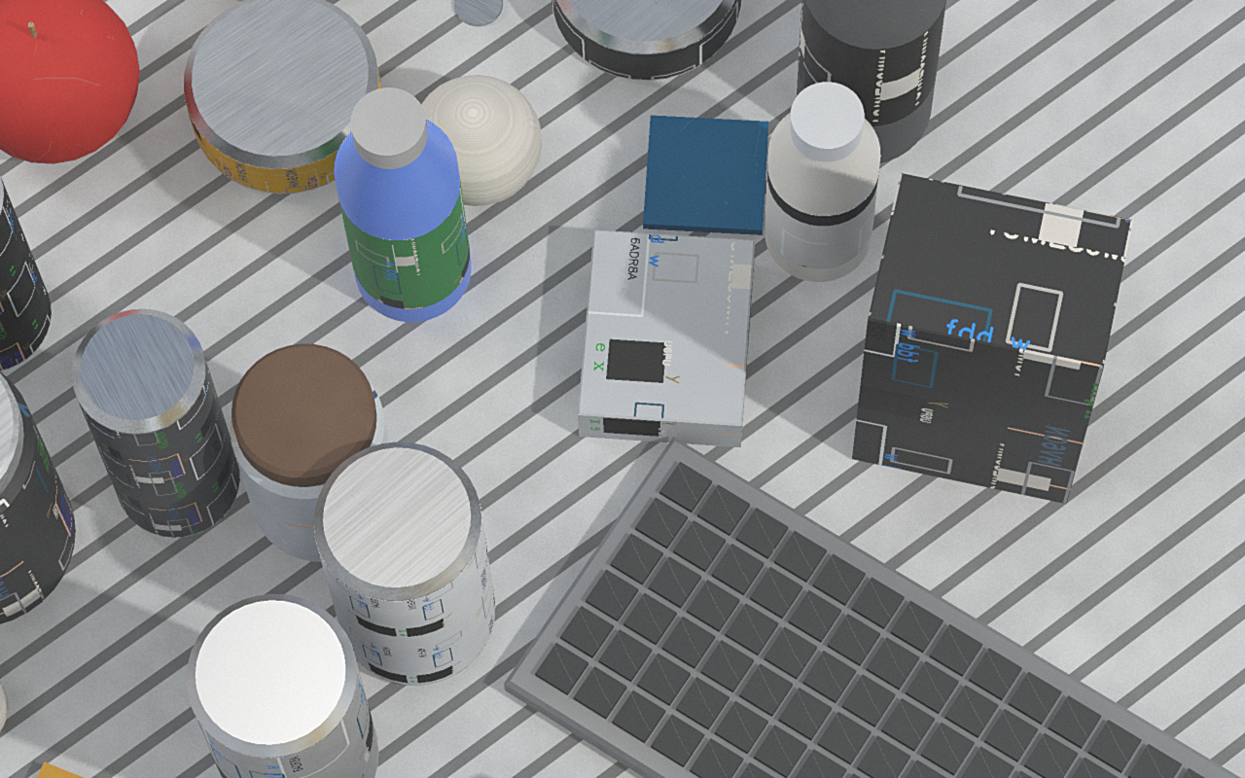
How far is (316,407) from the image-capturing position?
60.97 inches

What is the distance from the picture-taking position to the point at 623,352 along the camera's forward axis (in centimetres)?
163.9

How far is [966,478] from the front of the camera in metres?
1.639

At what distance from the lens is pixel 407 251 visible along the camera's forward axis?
1603 mm

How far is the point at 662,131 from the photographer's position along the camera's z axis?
5.577ft

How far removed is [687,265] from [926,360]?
16.2 centimetres

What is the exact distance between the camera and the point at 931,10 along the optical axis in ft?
5.181

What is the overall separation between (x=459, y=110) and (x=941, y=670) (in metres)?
0.314

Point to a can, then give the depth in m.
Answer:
(281, 692), 1.489 m

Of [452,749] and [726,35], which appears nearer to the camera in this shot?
[452,749]

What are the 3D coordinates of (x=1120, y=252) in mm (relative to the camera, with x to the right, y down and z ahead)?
(194, -53, 1510)

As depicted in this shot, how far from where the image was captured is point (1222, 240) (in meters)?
1.683

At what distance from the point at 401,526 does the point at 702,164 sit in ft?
0.874

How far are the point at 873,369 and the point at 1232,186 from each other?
0.771ft

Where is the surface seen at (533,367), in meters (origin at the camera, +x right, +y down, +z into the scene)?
(-0.038, -0.009, 1.667)

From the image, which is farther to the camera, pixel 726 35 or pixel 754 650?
pixel 726 35

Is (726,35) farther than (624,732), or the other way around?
(726,35)

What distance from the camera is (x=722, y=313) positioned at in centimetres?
164.5
